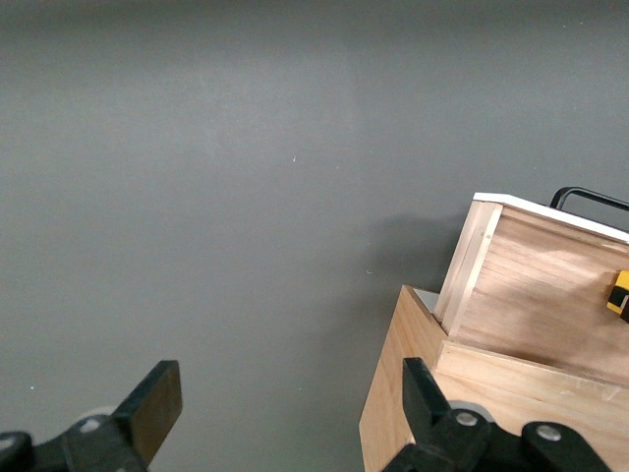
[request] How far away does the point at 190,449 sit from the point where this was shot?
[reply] Approx. 662 mm.
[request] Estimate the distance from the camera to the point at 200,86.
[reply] Approx. 543 mm.
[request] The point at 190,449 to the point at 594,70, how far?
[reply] Approx. 869 mm.
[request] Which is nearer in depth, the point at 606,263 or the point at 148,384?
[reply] The point at 148,384.
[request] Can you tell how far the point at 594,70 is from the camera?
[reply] Approx. 528 mm.
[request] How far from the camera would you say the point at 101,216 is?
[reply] Approx. 583 mm.
